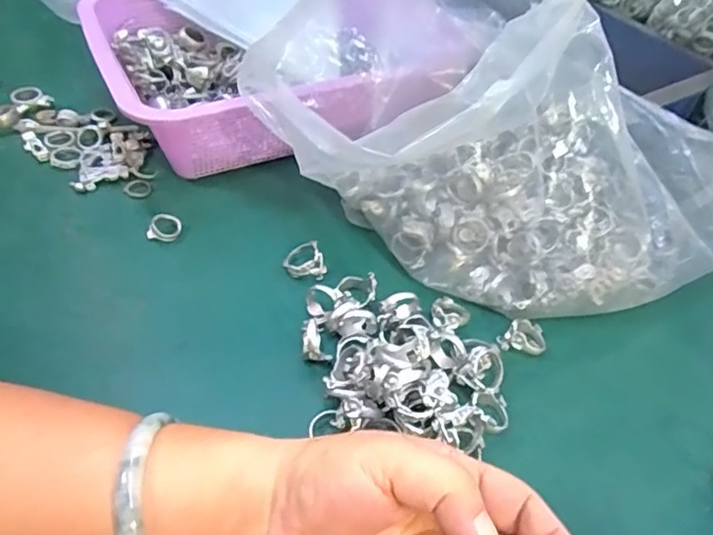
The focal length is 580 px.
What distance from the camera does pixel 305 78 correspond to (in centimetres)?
41.3

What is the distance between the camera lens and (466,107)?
0.29 metres

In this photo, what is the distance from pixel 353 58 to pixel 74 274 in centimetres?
24.2

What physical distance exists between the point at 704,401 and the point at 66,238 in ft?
1.41

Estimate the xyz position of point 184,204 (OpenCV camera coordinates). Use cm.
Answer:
(-13.0, -4.8, 44.1)

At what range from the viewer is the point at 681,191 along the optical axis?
42.5 centimetres

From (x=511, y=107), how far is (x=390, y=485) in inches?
7.58

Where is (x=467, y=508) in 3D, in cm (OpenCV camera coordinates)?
(3.9, 8.5, 20.9)

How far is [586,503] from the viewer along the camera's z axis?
31.0 cm

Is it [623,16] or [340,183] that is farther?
[623,16]

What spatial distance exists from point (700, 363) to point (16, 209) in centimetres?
48.5

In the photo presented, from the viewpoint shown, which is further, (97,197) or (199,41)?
(199,41)

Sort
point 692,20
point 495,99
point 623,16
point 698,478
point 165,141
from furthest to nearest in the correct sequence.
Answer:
point 623,16 → point 692,20 → point 165,141 → point 698,478 → point 495,99

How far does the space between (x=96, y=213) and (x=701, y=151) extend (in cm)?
44.4

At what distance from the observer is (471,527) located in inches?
8.20

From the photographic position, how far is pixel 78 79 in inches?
22.89

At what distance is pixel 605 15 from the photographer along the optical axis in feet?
1.88

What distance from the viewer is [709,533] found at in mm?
303

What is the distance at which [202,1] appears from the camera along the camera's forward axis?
492 mm

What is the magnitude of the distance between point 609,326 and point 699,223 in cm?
10.8

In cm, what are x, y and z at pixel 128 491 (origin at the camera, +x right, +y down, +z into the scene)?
(-8.9, 8.8, 23.2)

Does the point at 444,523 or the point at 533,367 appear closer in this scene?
the point at 444,523

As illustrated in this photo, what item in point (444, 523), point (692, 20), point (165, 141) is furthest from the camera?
point (692, 20)
